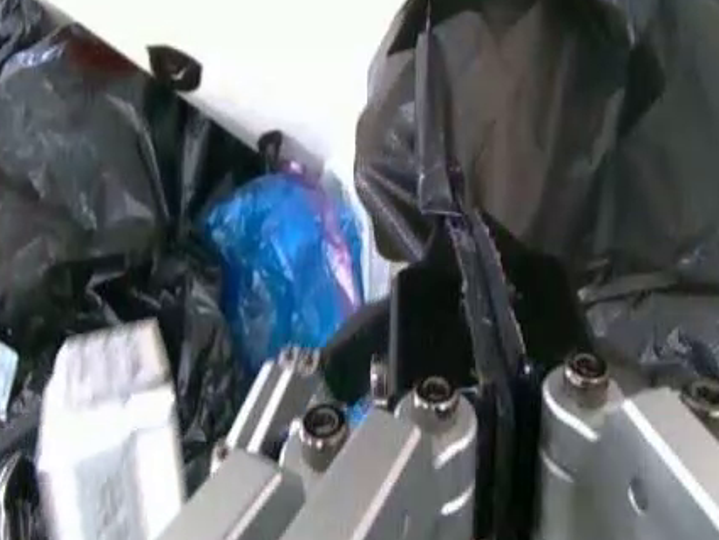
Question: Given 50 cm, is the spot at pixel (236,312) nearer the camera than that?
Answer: Nope

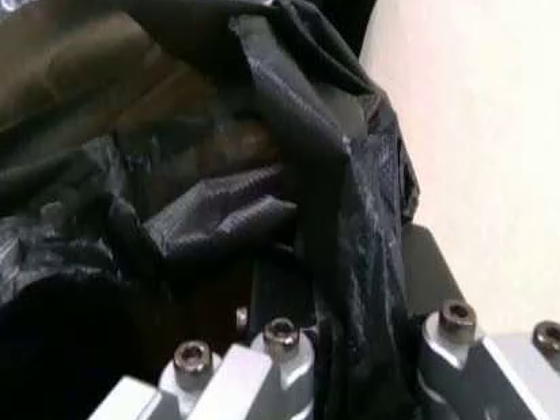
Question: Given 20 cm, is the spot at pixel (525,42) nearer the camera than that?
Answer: Nope

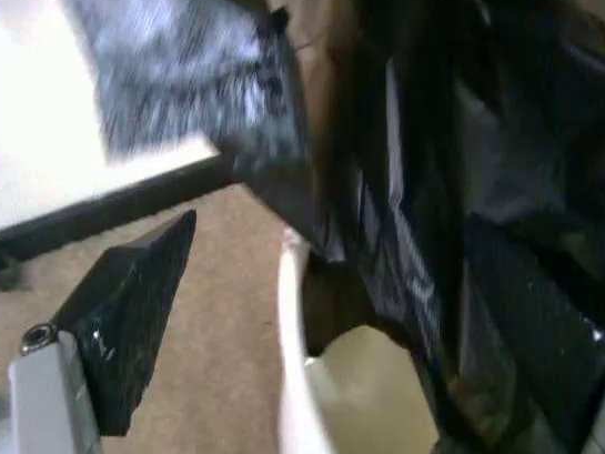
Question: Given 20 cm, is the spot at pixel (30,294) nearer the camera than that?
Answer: Nope

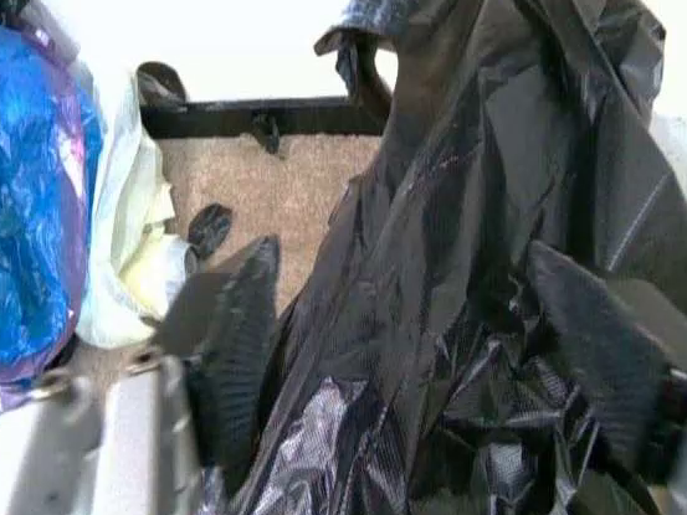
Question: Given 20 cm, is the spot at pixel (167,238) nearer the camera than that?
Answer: Nope

